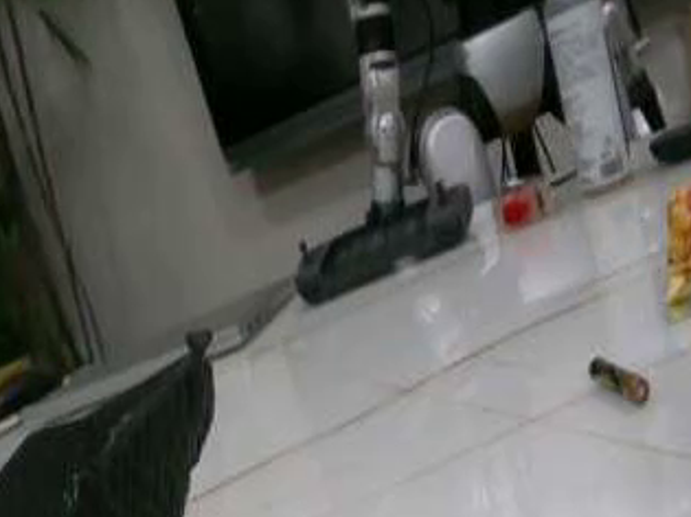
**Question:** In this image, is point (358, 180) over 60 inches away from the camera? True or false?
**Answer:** true

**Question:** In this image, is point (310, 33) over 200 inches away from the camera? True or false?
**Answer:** false

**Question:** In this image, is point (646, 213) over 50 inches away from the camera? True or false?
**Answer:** false

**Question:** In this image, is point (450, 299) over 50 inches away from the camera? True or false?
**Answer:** false

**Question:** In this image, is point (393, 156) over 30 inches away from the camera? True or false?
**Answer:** true

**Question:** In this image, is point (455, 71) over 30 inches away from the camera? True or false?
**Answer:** true

